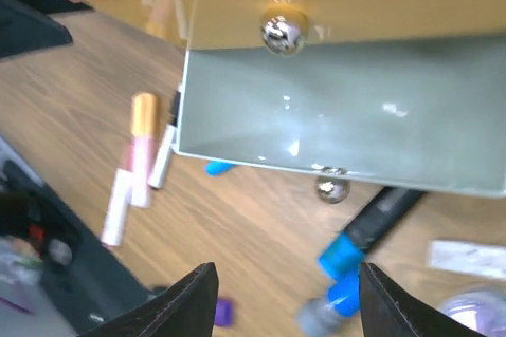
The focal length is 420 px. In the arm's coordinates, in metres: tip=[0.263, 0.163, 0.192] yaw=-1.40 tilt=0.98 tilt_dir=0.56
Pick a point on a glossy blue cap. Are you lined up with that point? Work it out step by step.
Glossy blue cap: at (341, 258)
Spot straight below the gripper: (415, 244)
Error right in the image ≈ -0.052 m
Error up in the image ≈ -0.011 m
Image right, in the arm's axes = (cos(yaw), sin(yaw)) = (cos(-1.40), sin(-1.40)) = (0.170, -0.985)
Image up, in the arm's axes = (-sin(yaw), cos(yaw)) = (0.985, 0.170)
Move = error right × image right + error up × image up = -0.052 × (0.170, -0.985) + (-0.011) × (0.985, 0.170) = (-0.020, 0.049) m
Target = tip + move = (0.263, 0.163) + (-0.020, 0.049) = (0.243, 0.212) m
Length of the move = √((-0.020)² + 0.049²) = 0.053 m
Lined up (within 0.02 m)? 0.053 ≥ 0.02, so no
